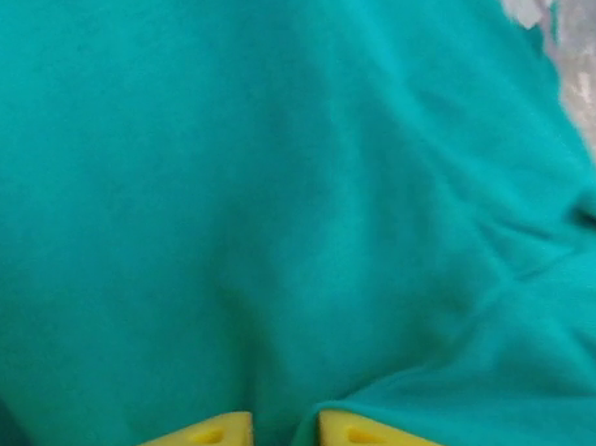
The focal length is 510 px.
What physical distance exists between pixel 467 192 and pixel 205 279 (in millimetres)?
98

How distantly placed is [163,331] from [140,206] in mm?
24

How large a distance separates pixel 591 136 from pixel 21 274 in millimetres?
417

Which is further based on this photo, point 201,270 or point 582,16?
point 582,16

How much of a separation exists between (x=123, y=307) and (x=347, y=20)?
90 millimetres

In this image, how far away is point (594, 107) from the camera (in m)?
0.40

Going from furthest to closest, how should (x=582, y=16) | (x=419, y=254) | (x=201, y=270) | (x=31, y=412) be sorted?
(x=582, y=16) > (x=419, y=254) > (x=201, y=270) > (x=31, y=412)

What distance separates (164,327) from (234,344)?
15mm

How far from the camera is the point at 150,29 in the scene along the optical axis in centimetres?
9.9

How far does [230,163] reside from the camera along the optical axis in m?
0.11

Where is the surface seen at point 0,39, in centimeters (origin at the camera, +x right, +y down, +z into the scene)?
(-4.6, -2.9, 7.8)

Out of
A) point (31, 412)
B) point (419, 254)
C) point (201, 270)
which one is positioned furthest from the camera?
point (419, 254)

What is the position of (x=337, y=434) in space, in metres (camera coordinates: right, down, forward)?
(0.006, 0.033, 0.078)

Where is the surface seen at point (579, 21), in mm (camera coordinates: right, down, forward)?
(191, -136, 359)

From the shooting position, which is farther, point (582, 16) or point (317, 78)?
point (582, 16)

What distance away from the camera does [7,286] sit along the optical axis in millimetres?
77

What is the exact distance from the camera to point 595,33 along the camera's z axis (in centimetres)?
39.3

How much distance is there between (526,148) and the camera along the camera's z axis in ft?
0.59

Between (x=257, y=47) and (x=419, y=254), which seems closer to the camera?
(x=257, y=47)

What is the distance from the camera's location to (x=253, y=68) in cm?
11.3

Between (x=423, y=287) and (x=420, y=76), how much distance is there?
65mm

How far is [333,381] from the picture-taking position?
0.11 meters

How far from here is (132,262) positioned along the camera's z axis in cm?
9.3
